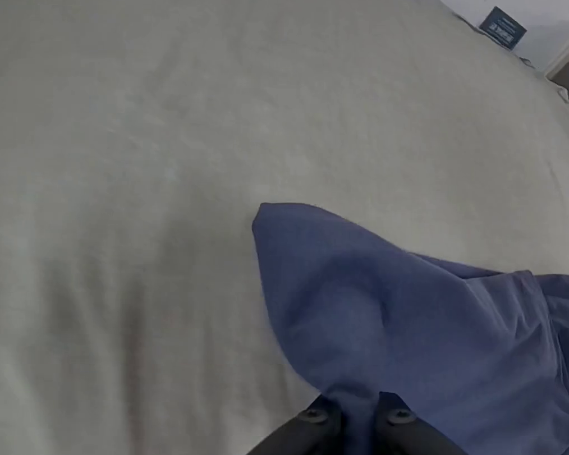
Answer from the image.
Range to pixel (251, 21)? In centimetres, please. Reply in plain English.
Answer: That's 30.0 cm.
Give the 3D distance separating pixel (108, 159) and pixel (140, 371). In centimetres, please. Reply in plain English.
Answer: It comes to 12.2 cm.
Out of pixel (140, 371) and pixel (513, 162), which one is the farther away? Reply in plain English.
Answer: Pixel (513, 162) is further.
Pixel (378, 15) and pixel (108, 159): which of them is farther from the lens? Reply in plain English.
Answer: Pixel (378, 15) lies farther out.
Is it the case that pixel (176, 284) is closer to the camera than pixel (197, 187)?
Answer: yes
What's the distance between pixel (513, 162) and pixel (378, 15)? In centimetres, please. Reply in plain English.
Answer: Best guess: 32.6 cm.
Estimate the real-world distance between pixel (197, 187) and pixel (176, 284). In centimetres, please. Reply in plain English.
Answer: Just about 6.0 cm.
